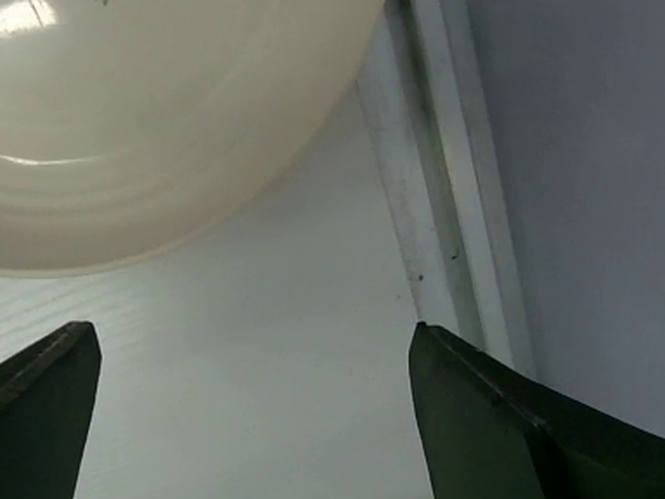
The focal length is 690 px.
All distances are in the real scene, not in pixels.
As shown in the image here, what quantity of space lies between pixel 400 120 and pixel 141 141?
9.0 cm

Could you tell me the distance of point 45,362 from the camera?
0.363ft

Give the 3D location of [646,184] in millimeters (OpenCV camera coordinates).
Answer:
(93, -19, 215)

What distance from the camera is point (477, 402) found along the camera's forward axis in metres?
0.106

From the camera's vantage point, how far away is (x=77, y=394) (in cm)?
12.9

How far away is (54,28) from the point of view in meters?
0.197

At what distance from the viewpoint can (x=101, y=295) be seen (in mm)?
227

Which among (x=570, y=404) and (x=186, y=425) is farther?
(x=186, y=425)

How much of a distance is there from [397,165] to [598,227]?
0.072 m

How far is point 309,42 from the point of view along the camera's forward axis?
0.684 feet

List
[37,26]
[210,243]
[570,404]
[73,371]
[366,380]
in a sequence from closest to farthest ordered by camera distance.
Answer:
[570,404] < [73,371] < [37,26] < [210,243] < [366,380]

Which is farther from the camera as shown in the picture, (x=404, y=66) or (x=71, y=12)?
(x=404, y=66)

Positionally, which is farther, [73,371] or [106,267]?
[106,267]

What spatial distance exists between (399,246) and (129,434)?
121 millimetres

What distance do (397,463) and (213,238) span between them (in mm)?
123

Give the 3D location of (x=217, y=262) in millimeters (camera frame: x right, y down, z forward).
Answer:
(-40, 5, 234)

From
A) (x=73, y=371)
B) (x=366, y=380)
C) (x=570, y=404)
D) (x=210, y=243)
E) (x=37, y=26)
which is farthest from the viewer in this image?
(x=366, y=380)

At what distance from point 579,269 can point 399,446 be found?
98 millimetres

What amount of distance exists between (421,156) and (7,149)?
14.3 centimetres

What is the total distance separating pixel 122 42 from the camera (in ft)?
0.667

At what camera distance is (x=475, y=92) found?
25.7cm

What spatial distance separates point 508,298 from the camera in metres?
0.287

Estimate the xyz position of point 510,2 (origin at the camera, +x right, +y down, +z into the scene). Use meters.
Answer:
(0.059, -0.084, 0.238)
